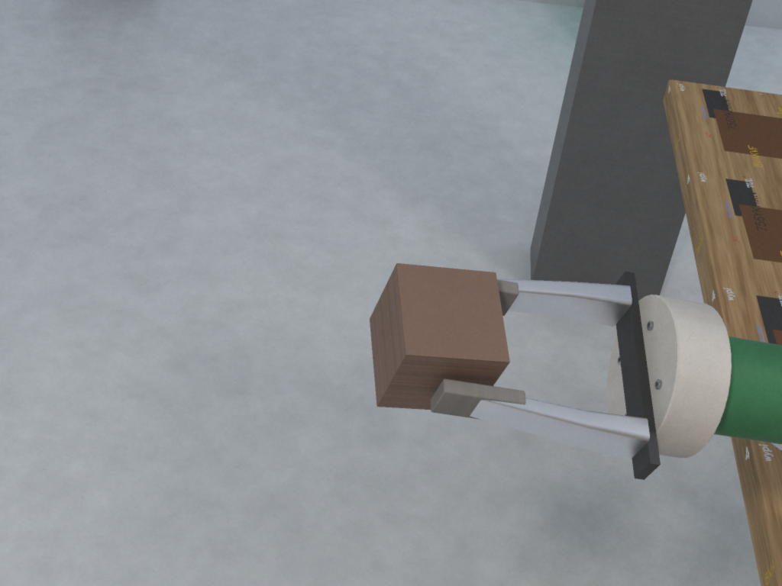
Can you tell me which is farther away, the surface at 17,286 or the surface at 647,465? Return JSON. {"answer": "surface at 17,286"}
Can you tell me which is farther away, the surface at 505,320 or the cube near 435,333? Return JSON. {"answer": "surface at 505,320"}
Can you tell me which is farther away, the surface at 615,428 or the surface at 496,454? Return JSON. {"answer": "surface at 496,454"}
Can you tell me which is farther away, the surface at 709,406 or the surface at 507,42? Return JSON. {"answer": "surface at 507,42"}
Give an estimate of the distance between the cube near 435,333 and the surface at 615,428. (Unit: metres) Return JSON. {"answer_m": 0.10}
